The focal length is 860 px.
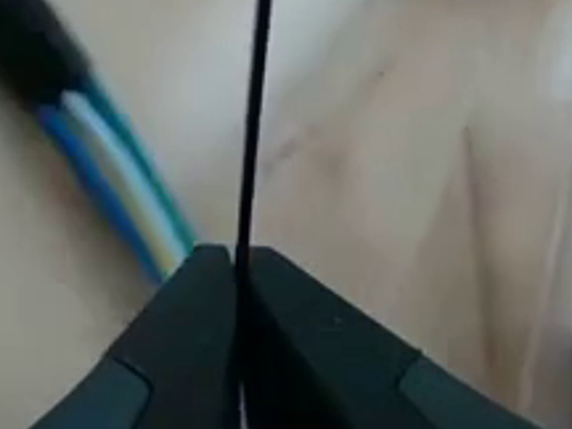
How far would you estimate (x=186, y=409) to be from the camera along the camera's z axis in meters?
0.066

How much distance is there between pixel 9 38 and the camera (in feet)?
0.425

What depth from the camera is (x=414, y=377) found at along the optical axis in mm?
74

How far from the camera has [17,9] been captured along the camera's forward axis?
130 mm

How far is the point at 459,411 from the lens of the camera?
6.9 cm

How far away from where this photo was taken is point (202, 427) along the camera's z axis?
0.208ft

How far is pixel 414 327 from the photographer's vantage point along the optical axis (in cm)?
18.3
